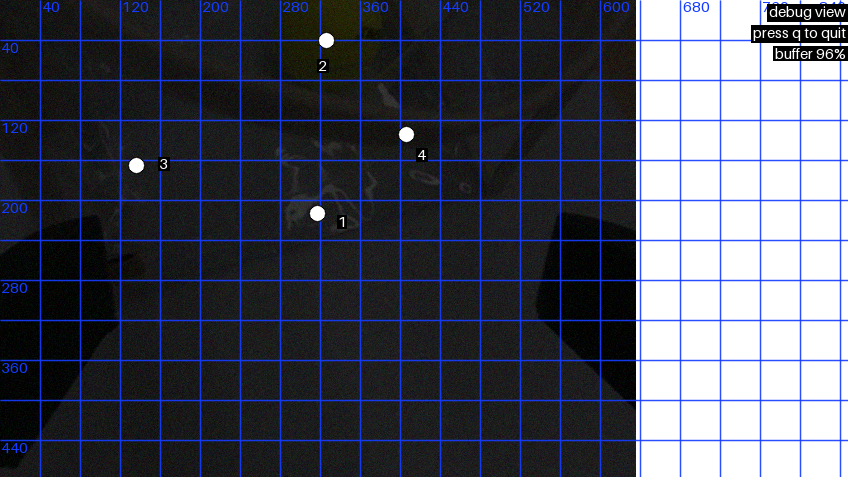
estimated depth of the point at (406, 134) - 78 mm.
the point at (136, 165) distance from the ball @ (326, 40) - 140 mm.
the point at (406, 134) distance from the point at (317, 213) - 194 mm.
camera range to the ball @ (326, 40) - 245 mm.
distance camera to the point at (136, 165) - 270 mm.
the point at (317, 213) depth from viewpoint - 270 mm.
